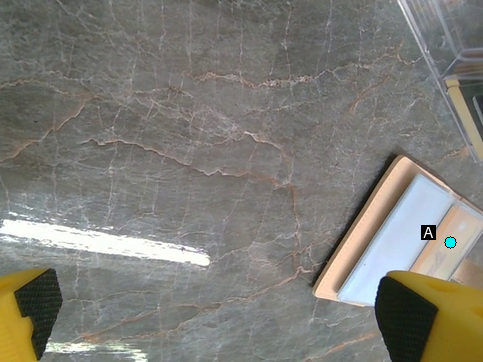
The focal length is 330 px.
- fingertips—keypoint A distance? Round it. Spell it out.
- Twenty-four centimetres
